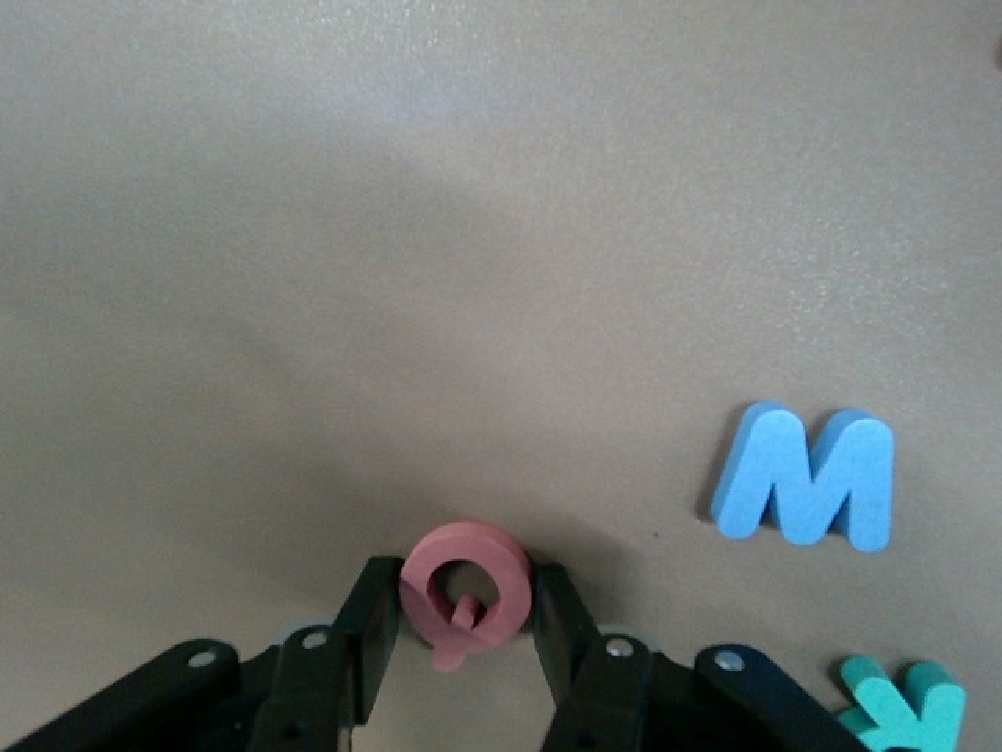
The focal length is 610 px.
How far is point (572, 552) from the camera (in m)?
0.149
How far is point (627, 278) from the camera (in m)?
0.134
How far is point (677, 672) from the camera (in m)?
0.109
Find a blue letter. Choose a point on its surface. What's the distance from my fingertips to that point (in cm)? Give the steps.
Where the fingertips would meet: pixel (467, 612), depth ≈ 16.4 cm
Blue letter: pixel (836, 486), depth ≈ 13.4 cm
Ahead = object depth - fingertip depth = 13.4 - 16.4 = -3.0 cm
Right of the fingertips ≈ 8.4 cm
Down from the fingertips ≈ -3.9 cm
Straight-line distance = √(ahead² + right² + down²) = √((-3.0)² + 8.4² + (-3.9)²) = 9.7 cm
